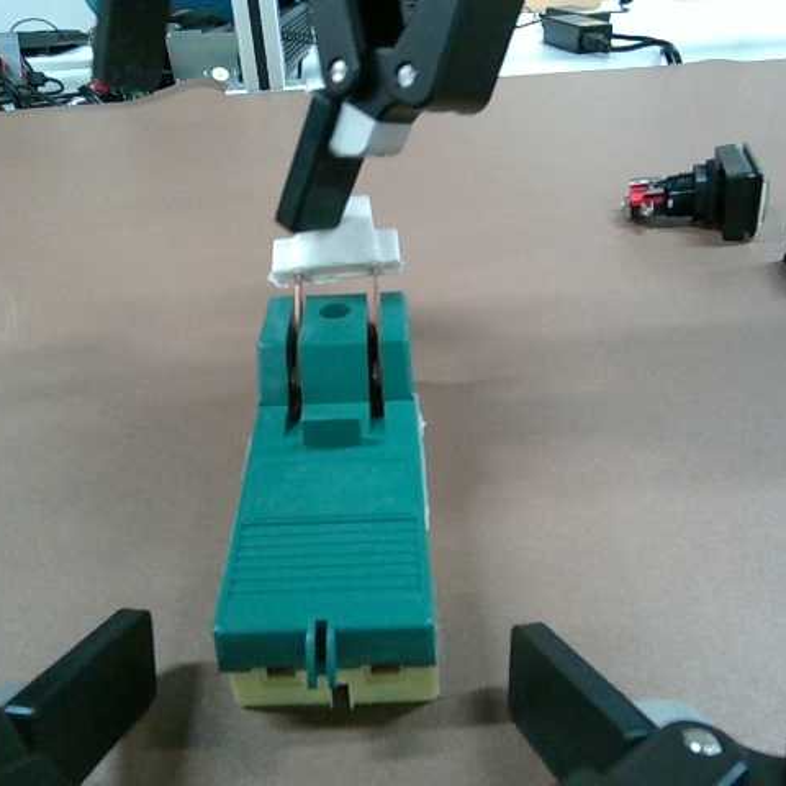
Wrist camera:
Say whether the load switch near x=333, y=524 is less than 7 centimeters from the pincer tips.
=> yes
